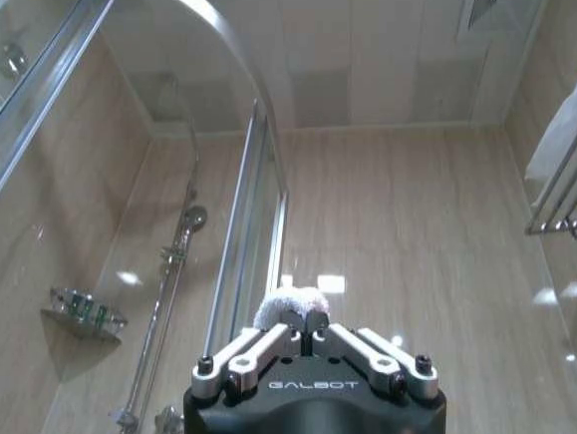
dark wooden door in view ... false
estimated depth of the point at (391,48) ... 1.5 metres
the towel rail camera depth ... 0.9 metres
